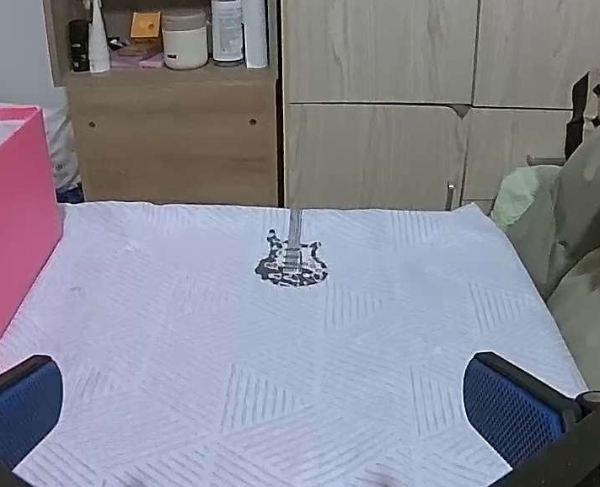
The point at x=506, y=156 is how far from the camera in inches? Return JSON.
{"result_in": 51.9}
The point at x=284, y=58 is how far from the camera in inches? Return JSON.
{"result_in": 48.0}
The point at x=395, y=232 is how far from the camera in inches? Return JSON.
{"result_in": 19.5}
The point at x=442, y=231 is how far from the camera in inches? Return JSON.
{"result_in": 19.5}
The point at x=227, y=55 is how far from the camera in inches? Return JSON.
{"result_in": 51.5}
